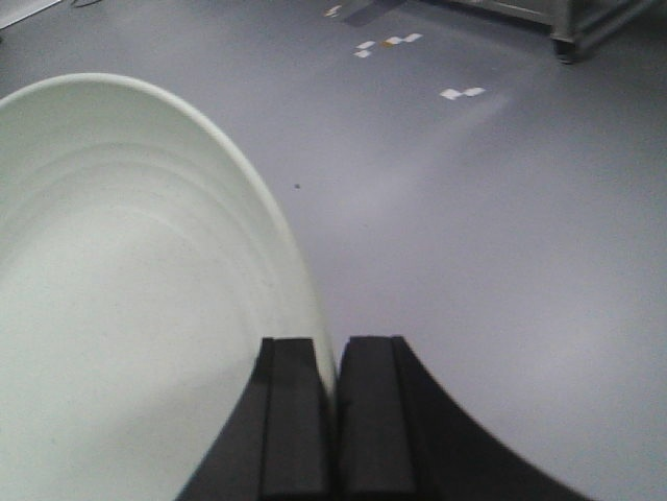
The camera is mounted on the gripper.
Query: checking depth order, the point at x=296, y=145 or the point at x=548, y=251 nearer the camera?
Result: The point at x=548, y=251
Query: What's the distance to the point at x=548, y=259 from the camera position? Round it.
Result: Approximately 123 cm
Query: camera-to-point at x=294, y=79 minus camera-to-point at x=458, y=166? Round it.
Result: Approximately 71 cm
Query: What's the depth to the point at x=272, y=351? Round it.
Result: Approximately 11 cm
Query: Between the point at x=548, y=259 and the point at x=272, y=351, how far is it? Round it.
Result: Approximately 124 cm
